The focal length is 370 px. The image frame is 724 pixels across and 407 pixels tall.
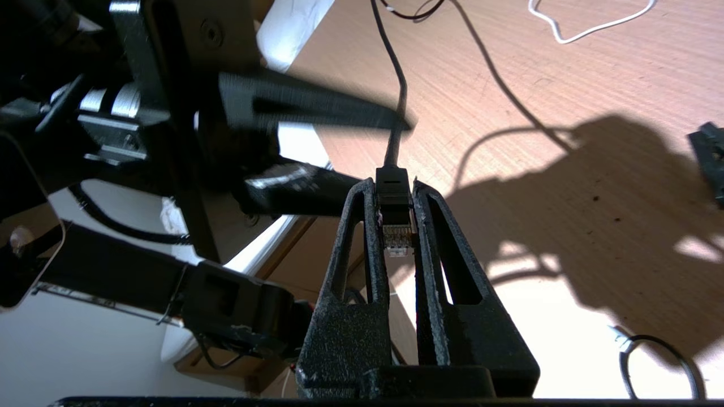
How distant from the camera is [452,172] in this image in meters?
0.410

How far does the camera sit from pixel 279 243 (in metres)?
1.157

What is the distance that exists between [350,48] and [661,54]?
20.94 inches

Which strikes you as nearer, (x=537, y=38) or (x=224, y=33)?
(x=224, y=33)

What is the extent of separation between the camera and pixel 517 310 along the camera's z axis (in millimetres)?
301

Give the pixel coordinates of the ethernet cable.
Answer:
(393, 198)

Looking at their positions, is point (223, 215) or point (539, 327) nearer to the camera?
point (223, 215)

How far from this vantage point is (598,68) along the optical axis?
32.2cm

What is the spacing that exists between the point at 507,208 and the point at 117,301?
0.389m

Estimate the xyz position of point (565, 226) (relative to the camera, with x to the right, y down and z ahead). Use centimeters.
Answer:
(16.7, 1.9, 29.7)

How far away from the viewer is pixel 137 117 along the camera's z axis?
0.446ft

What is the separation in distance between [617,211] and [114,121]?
12.55 inches

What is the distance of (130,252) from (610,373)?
0.427m

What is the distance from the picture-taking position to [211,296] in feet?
1.316

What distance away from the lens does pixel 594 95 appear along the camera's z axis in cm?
31.7

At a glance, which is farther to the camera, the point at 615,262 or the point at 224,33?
the point at 615,262

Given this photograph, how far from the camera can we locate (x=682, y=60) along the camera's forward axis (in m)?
0.273

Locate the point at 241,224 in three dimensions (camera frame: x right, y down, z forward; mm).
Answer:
(-55, 9, 168)
